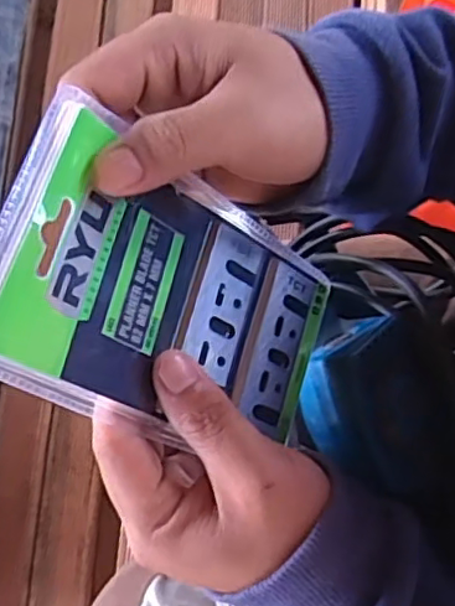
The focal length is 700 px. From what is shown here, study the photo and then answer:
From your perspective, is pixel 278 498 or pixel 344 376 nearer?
pixel 278 498

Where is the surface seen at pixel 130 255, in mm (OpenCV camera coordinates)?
(-36, -17, 266)

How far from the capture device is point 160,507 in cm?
25.9

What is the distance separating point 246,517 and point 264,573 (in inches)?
0.90

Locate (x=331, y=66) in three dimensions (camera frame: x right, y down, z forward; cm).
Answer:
(4.1, -9.2, 27.6)

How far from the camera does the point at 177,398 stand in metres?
0.260

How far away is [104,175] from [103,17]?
977mm

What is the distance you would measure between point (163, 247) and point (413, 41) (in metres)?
0.136

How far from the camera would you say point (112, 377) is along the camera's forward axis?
0.254 metres

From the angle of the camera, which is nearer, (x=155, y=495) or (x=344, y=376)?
(x=155, y=495)

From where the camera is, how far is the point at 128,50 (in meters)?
0.260

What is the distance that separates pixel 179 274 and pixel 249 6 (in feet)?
3.187

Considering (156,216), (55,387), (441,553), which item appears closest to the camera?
(55,387)

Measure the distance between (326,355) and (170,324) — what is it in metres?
0.091

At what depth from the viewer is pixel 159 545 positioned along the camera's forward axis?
260 millimetres

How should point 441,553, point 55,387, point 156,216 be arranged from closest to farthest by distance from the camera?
point 55,387, point 156,216, point 441,553

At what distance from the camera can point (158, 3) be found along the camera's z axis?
46.56 inches

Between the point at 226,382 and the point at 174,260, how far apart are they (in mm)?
54

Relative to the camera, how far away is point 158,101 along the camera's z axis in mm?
270

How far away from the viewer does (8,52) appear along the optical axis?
106.8cm

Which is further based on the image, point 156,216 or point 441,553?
point 441,553

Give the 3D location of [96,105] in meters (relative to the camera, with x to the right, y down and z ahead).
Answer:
(-0.046, -0.069, 0.257)

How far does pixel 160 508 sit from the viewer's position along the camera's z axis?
260 millimetres
